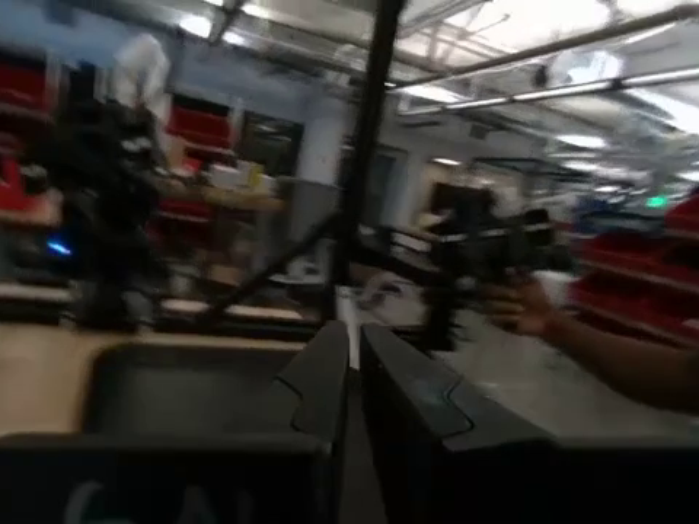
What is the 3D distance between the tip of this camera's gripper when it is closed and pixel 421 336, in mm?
729

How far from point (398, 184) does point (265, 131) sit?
1.500 meters

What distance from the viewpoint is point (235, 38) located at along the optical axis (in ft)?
14.290

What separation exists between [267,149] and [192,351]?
4351mm

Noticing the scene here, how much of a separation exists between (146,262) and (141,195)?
11.4 cm

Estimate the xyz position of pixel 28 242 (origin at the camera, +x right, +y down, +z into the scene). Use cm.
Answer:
(-174.8, -10.8, 243.8)

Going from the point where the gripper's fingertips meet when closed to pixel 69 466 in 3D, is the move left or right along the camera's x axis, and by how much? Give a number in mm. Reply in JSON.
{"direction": "left", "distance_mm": 23}

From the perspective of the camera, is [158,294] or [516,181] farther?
[516,181]

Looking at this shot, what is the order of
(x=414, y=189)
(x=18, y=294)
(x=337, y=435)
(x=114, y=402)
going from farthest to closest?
(x=414, y=189)
(x=18, y=294)
(x=114, y=402)
(x=337, y=435)

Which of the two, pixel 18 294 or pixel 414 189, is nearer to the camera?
pixel 18 294

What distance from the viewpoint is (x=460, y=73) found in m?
4.923

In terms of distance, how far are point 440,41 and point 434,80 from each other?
0.437m

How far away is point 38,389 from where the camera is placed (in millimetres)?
467

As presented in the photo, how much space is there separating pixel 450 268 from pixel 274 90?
4434 millimetres

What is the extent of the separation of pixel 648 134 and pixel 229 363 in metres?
5.748

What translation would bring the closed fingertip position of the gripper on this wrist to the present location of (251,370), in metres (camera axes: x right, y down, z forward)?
(-0.135, 0.126, 0.515)

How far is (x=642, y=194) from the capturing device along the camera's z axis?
16.044ft

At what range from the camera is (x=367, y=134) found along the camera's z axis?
722mm

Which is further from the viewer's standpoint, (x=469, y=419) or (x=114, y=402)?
(x=114, y=402)

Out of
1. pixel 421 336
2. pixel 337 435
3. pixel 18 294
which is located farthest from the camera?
pixel 421 336

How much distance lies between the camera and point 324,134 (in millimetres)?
4937

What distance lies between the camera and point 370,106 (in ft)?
2.343

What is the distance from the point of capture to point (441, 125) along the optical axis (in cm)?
513.4

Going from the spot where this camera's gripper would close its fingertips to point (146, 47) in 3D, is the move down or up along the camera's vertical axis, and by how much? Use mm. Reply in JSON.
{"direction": "up", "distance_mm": 1017}

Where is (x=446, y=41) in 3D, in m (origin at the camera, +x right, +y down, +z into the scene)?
(0.936, -2.150, 4.663)

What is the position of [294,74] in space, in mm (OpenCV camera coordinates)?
(-560, -1902, 4771)

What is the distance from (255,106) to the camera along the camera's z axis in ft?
15.375
